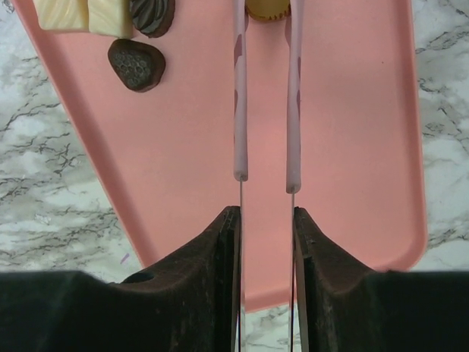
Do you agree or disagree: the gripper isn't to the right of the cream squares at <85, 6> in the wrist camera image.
disagree

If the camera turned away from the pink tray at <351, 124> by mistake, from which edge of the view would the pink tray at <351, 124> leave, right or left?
right

